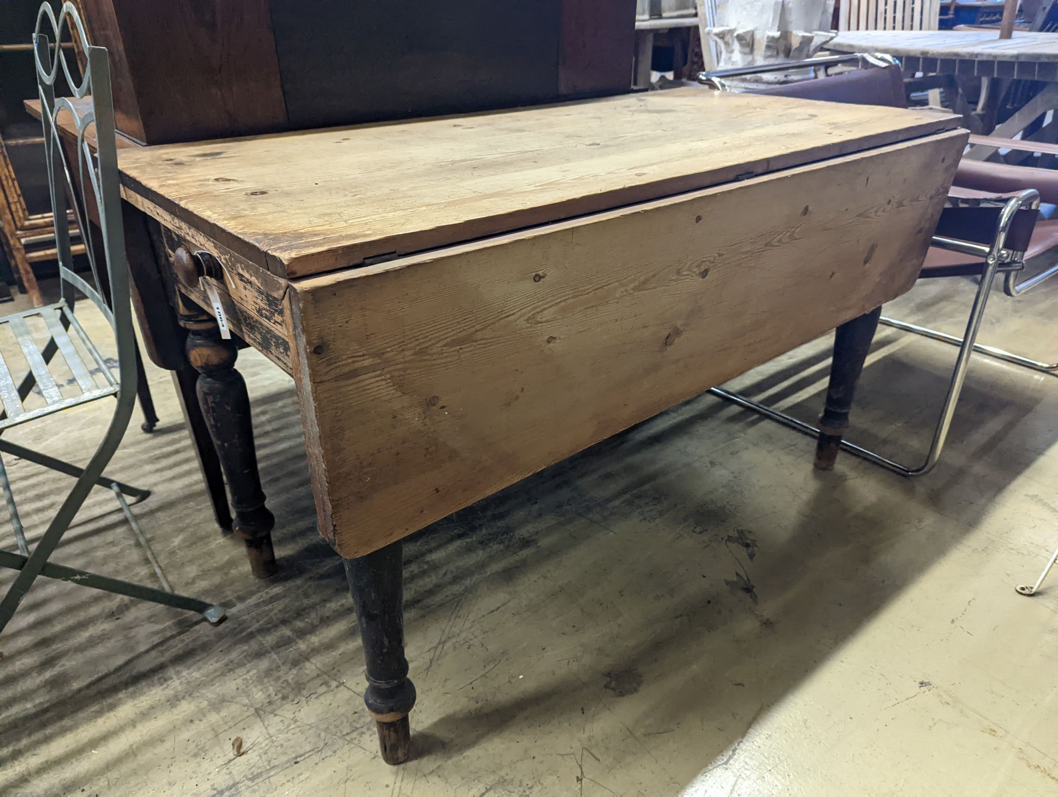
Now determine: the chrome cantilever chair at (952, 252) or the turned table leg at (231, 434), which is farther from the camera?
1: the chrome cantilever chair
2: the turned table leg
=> 1
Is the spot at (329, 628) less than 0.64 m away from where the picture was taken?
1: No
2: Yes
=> 1
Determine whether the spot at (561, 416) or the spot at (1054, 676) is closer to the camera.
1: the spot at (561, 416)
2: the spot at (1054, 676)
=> 1
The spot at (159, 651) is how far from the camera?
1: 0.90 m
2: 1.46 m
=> 2
